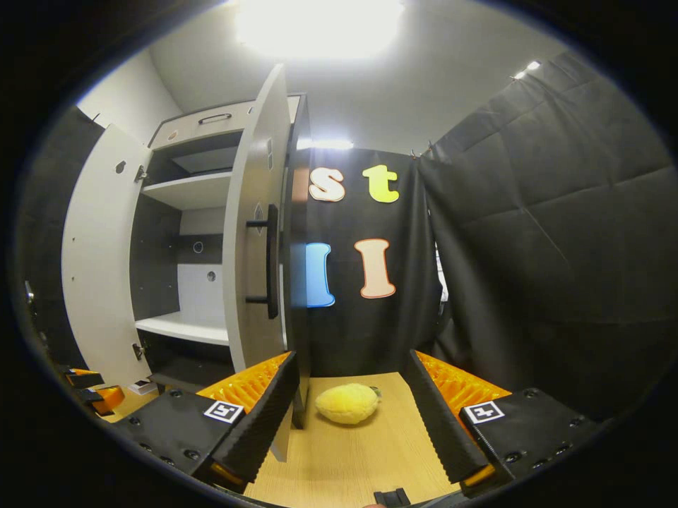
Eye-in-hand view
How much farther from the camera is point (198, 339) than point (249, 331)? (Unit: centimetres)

21.4

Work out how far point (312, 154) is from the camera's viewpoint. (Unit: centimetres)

104.9

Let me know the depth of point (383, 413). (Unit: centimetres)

57.1

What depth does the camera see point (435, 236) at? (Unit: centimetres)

102.9

